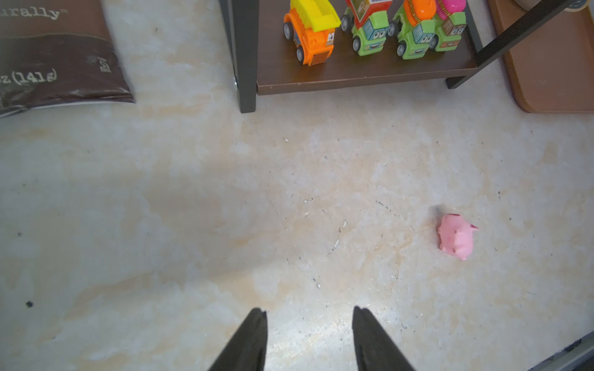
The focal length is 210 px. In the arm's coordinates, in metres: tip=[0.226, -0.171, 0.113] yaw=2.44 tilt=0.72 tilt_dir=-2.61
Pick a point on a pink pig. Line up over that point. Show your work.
Pink pig: at (454, 231)
Where the gripper would land: (271, 275)
Offset right in the picture ≈ 0.191 m
Offset up in the picture ≈ 0.038 m
Picture right, in the arm's axes = (cos(yaw), sin(yaw)) = (cos(2.44), sin(2.44)) = (-0.764, 0.645)
Picture up, in the arm's axes = (-sin(yaw), cos(yaw)) = (-0.645, -0.764)
Move = offset right * picture right + offset up * picture up = 0.191 * (-0.764, 0.645) + 0.038 * (-0.645, -0.764) = (-0.170, 0.094) m
New position = tip + move = (0.226, -0.171) + (-0.170, 0.094) = (0.056, -0.077) m
Distance to move = sqrt((-0.170)^2 + 0.094^2) = 0.194 m
Already lined up (within 0.02 m)? 0.194 >= 0.02, so no
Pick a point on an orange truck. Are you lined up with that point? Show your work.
Orange truck: at (312, 19)
Where the gripper would land: (271, 275)
Offset right in the picture ≈ 0.013 m
Offset up in the picture ≈ 0.177 m
Picture right, in the arm's axes = (cos(yaw), sin(yaw)) = (cos(2.44), sin(2.44)) = (-0.764, 0.645)
Picture up, in the arm's axes = (-sin(yaw), cos(yaw)) = (-0.645, -0.764)
Move = offset right * picture right + offset up * picture up = 0.013 * (-0.764, 0.645) + 0.177 * (-0.645, -0.764) = (-0.124, -0.127) m
New position = tip + move = (0.226, -0.171) + (-0.124, -0.127) = (0.102, -0.298) m
Distance to move = sqrt((-0.124)^2 + (-0.127)^2) = 0.177 m
Lined up (within 0.02 m)? 0.177 >= 0.02, so no
